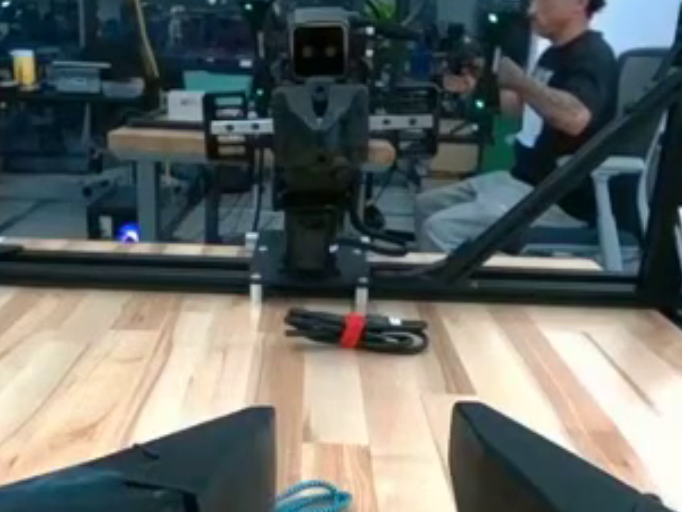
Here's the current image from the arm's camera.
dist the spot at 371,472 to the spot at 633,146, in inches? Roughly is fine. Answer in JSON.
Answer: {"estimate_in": 18}
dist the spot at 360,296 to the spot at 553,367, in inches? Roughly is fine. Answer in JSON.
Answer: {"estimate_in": 8}
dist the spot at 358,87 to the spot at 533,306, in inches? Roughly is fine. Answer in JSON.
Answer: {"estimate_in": 13}
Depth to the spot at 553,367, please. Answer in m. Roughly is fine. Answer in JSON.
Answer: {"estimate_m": 0.62}
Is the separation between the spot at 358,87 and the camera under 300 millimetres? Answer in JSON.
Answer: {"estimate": false}
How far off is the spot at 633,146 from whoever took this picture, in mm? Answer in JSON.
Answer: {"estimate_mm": 743}
